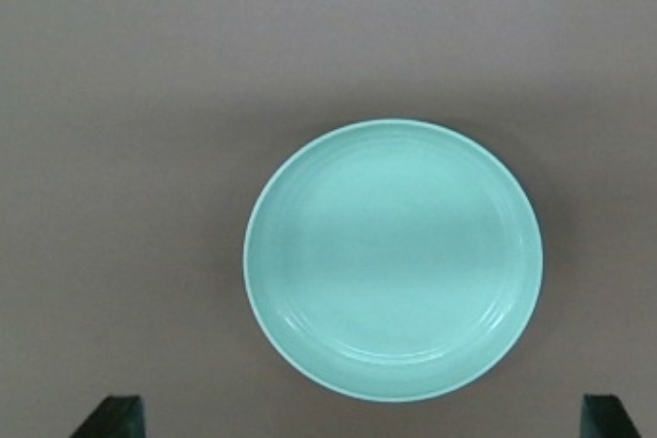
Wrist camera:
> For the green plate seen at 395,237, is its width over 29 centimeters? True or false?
false
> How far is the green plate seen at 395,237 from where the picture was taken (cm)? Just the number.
50.4
